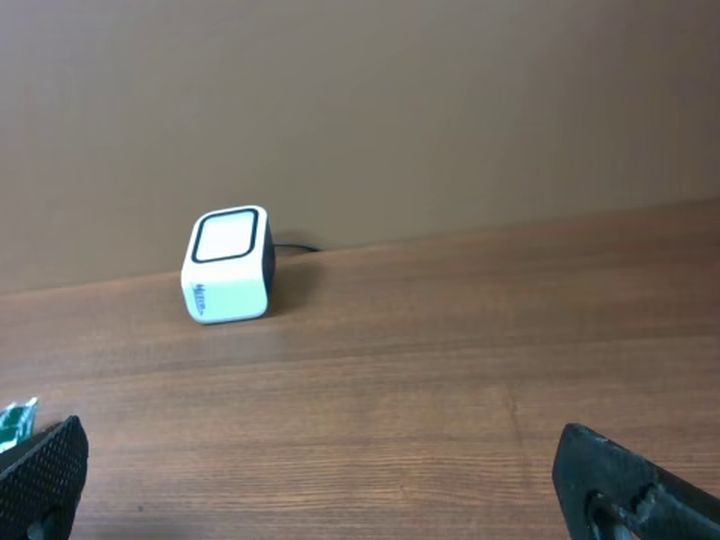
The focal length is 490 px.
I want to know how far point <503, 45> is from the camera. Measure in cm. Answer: 51.5 cm
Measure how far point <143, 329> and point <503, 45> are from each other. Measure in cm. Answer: 49.0 cm
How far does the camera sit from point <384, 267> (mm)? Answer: 564 mm
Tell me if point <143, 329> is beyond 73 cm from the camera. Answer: no
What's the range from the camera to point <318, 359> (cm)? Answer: 42.7 cm
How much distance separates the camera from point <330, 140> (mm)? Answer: 567 mm
